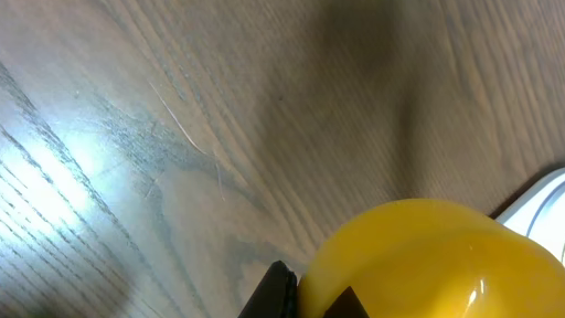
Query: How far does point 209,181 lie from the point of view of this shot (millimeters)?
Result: Roughly 238 mm.
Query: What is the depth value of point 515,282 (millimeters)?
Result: Roughly 103 mm.
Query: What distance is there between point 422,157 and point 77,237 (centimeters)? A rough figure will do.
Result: Roughly 24 cm.
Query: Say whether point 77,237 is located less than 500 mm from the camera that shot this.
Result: Yes.
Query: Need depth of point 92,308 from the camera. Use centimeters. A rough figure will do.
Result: Roughly 23 cm.
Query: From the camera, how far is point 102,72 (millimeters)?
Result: Roughly 215 mm.
